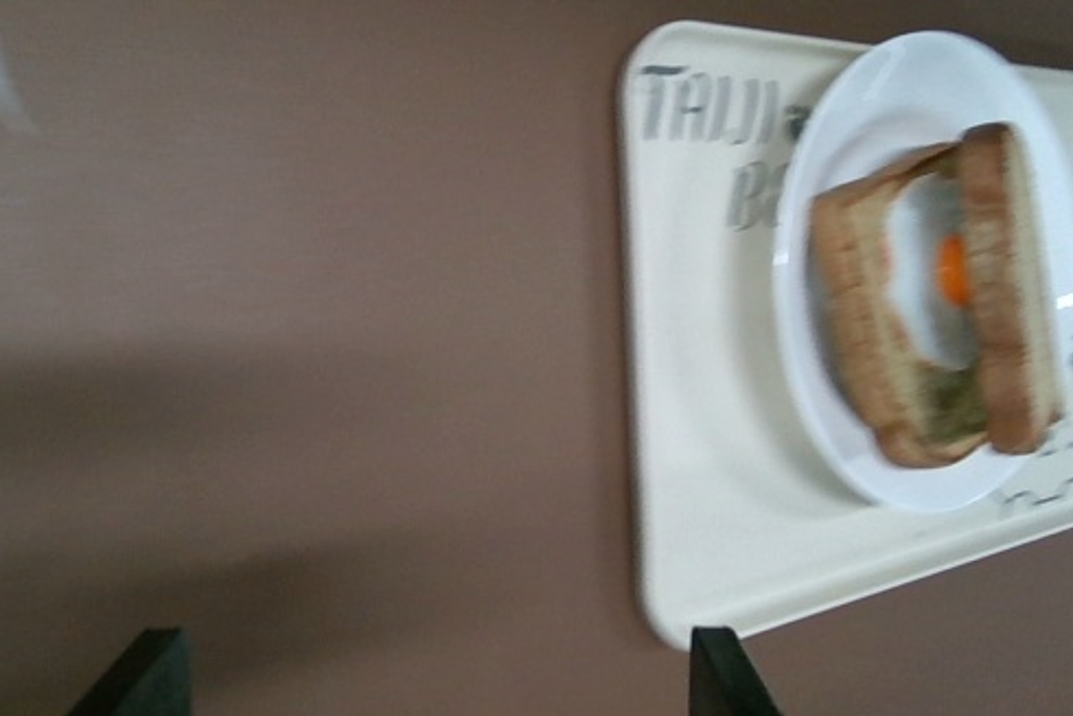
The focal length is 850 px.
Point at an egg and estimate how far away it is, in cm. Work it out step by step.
Pixel: (929, 292)
Edges: (916, 177), (936, 364)
Span in pixels = sqrt((936 - 916)**2 + (364 - 177)**2) = 188 px
Actual span ~ 8.6 cm
Distance = focal length * actual span / span in pixels = 850 * 8.6 / 188 = 38.9 cm
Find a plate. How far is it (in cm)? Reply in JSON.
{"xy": [922, 86], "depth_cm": 40.3}
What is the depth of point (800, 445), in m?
0.397
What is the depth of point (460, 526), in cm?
31.5
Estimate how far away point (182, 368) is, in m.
0.267
